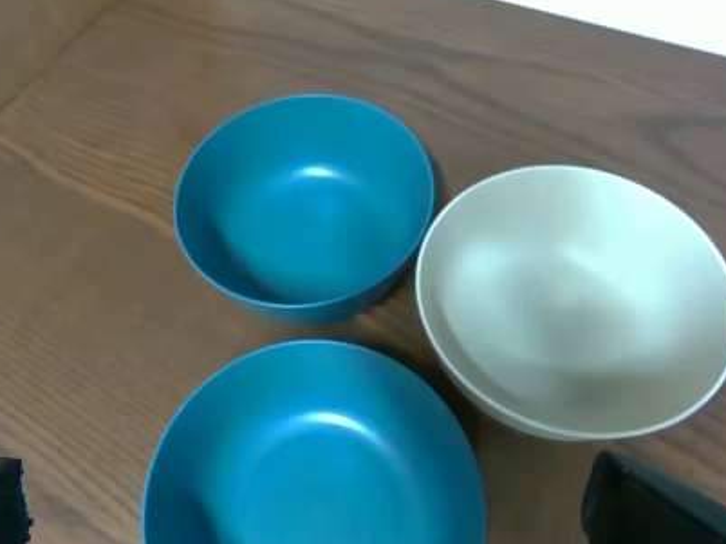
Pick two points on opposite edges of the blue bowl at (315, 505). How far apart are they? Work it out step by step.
Physical size ≈ 16.7 cm
Opposite edges: (150, 471), (477, 471)
Size in pixels = 477 - 150 = 327 px
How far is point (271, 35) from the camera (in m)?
0.554
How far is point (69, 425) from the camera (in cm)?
38.7
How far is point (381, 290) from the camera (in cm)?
37.0
